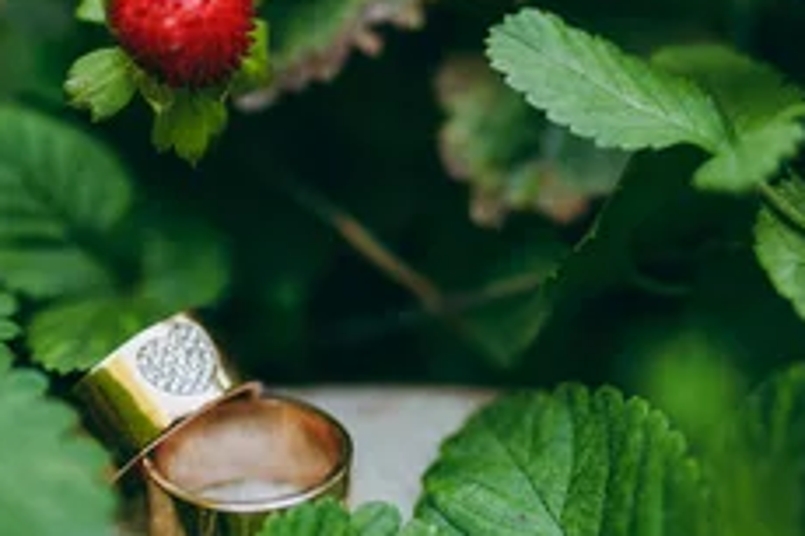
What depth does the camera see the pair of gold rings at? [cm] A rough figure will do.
30 cm

